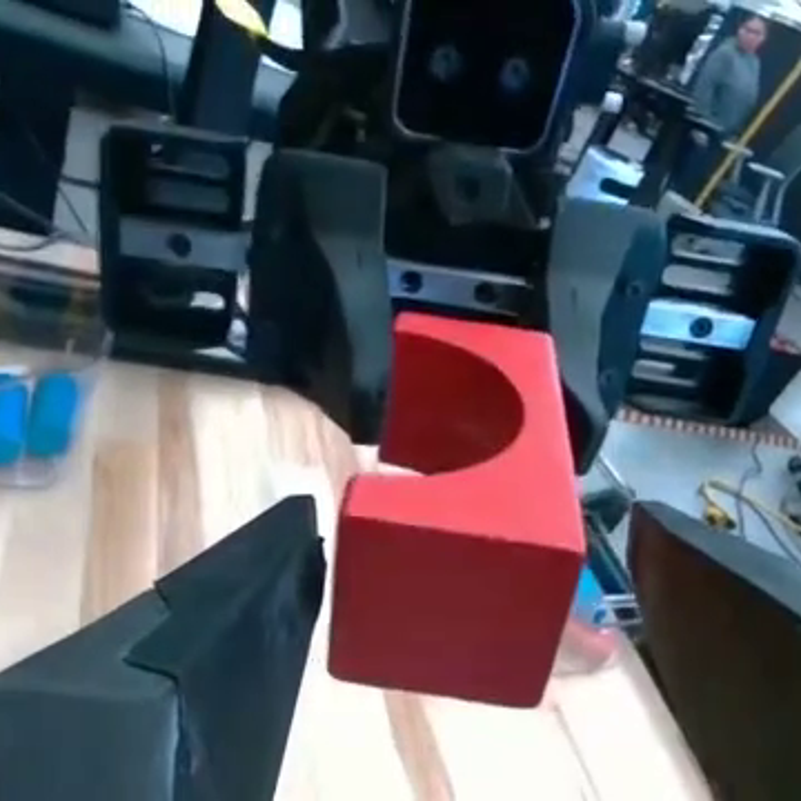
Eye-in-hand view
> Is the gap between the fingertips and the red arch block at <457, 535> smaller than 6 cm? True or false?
true
